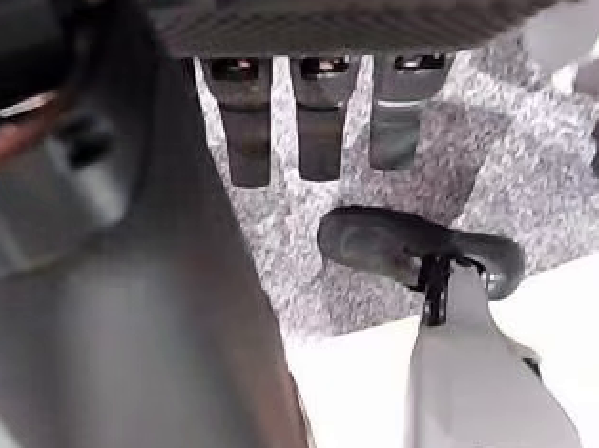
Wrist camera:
The distance from the surface at (399, 138) to the surface at (174, 302) is 0.118 meters.
From where the picture was taken, the surface at (229, 264) is about 0.074 meters away.
By my estimate, the surface at (435, 420) is 0.323 meters from the camera.
From the lens, the surface at (399, 138) is about 0.171 meters away.
The surface at (374, 319) appears at a camera distance of 0.667 meters.
Given the surface at (546, 319) and the surface at (41, 325), the farther one from the lens is the surface at (546, 319).
From where the picture was taken, the surface at (174, 302) is about 0.067 meters away.
